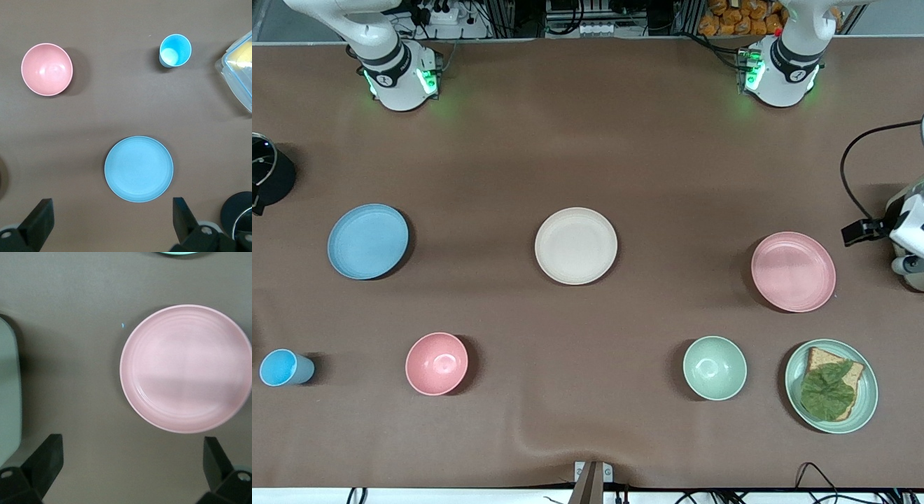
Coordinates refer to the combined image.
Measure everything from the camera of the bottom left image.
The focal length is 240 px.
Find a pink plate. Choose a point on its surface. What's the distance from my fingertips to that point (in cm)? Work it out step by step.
Where the fingertips would meet: pixel (133, 449), depth ≈ 16.4 cm
Pink plate: pixel (188, 368), depth ≈ 37.8 cm
Forward = object depth - fingertip depth = 37.8 - 16.4 = 21.4 cm
Right of the fingertips ≈ 7.3 cm
Down from the fingertips ≈ -4.7 cm
Distance = √(forward² + right² + down²) = √(21.4² + 7.3² + (-4.7)²) = 23.1 cm
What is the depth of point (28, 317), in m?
0.37
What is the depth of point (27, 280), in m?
0.36
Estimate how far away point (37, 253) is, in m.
0.35
